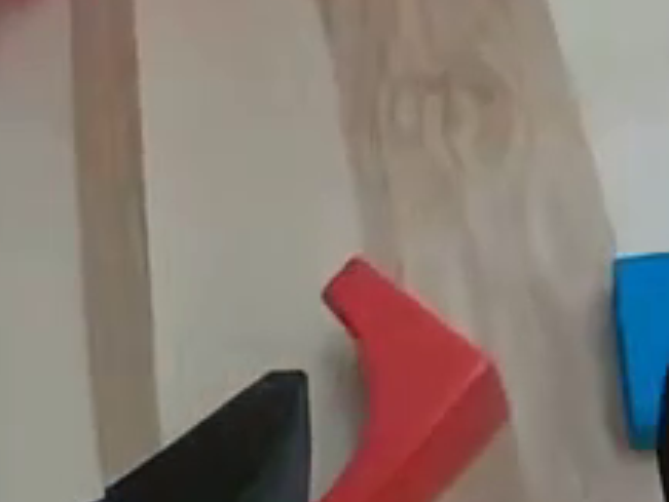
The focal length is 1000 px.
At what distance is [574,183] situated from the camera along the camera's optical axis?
186 mm

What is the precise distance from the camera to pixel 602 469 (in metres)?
0.165

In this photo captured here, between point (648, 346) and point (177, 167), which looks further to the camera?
point (177, 167)

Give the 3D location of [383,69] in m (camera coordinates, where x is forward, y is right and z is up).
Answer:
(0.208, 0.011, 0.038)

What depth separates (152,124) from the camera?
21.8 centimetres

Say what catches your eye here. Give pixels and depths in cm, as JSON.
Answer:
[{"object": "red angled block", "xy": [386, 448], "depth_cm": 14.6}]

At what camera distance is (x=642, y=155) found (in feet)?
0.605

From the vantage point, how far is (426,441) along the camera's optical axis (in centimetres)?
14.7

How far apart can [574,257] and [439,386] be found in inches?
1.86

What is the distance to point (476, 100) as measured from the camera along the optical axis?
19.9cm

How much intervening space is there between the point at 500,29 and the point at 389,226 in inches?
1.91

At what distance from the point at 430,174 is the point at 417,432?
0.213 feet

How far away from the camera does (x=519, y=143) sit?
193mm

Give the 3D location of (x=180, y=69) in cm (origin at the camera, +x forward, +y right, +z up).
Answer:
(22.2, -3.4, 4.0)

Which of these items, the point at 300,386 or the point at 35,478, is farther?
the point at 35,478

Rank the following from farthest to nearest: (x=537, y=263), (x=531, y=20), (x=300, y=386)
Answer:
(x=531, y=20) > (x=537, y=263) > (x=300, y=386)

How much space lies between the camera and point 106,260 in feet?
0.681

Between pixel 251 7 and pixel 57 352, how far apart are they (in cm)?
8.6
